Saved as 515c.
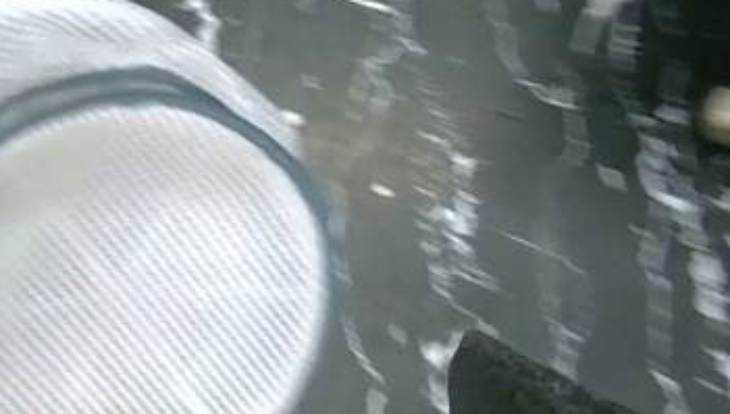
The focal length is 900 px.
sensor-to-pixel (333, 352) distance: 15.0 in.
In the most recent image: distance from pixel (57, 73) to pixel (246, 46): 3.6 in.
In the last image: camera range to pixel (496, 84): 15.7 in.
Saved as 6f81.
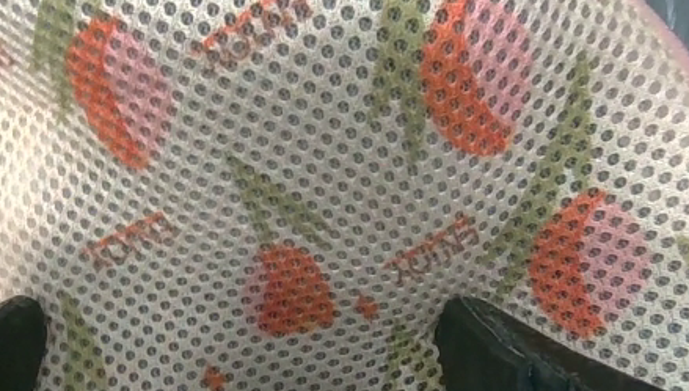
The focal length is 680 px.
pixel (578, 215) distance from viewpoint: 5.1 in.
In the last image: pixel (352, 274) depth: 5.2 in.
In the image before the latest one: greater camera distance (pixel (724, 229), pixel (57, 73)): Pixel (724, 229).
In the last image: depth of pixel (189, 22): 4.6 in.
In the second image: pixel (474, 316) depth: 5.2 in.
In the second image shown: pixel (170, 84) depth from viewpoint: 4.7 in.
